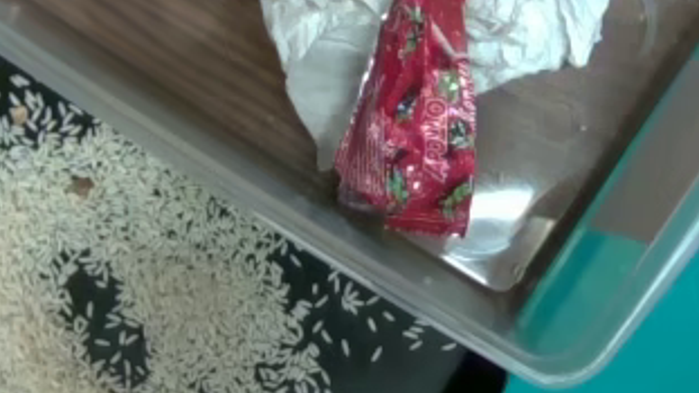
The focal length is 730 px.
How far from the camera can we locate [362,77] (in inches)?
10.92

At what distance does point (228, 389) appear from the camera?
32.1cm

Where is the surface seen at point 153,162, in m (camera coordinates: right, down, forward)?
(-0.085, -0.014, 0.320)

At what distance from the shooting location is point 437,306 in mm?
228

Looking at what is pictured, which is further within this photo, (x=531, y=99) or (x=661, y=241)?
(x=531, y=99)

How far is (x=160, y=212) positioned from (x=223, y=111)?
0.170 feet

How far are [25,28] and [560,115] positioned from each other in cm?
21.5

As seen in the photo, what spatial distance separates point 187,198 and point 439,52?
0.425 ft

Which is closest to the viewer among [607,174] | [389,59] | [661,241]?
[661,241]

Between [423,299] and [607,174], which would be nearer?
[423,299]

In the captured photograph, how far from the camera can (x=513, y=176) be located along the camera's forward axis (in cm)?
31.6

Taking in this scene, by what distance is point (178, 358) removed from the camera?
0.32 meters

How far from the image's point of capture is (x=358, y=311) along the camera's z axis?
1.046ft

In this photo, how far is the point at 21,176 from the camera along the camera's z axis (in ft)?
1.05

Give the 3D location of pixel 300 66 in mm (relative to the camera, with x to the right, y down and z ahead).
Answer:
(-19, -50, 285)

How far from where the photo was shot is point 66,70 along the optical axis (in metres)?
0.23

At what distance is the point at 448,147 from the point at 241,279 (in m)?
0.11

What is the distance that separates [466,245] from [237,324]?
10.6 centimetres

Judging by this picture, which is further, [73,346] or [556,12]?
[73,346]

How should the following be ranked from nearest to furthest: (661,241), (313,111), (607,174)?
(661,241)
(313,111)
(607,174)

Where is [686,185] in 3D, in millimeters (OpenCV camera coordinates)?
(108, -3, 230)

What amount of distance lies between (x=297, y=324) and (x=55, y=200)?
0.12 metres

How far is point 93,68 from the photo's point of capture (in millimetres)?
288
